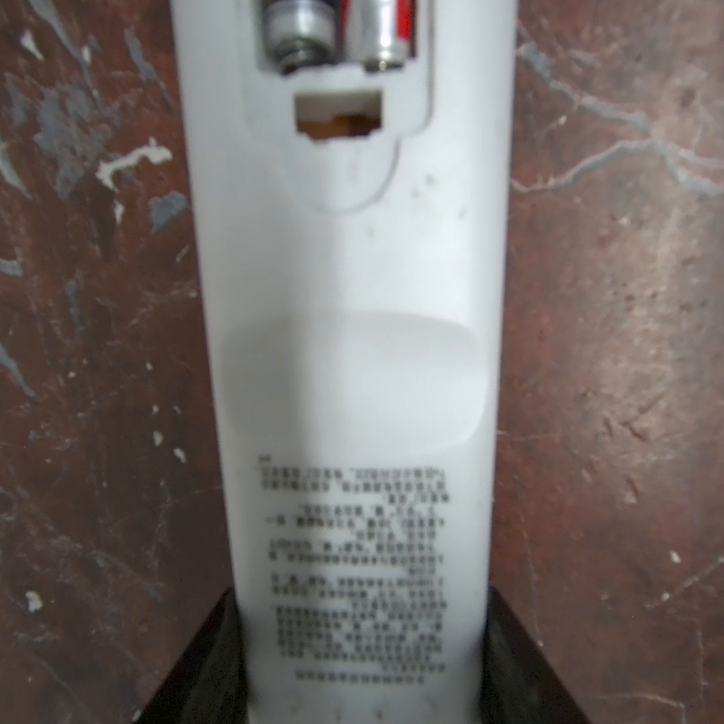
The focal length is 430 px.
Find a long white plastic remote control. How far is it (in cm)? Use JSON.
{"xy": [350, 232], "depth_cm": 6.2}
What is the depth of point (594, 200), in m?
0.074
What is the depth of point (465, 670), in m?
0.080
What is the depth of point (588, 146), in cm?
7.2
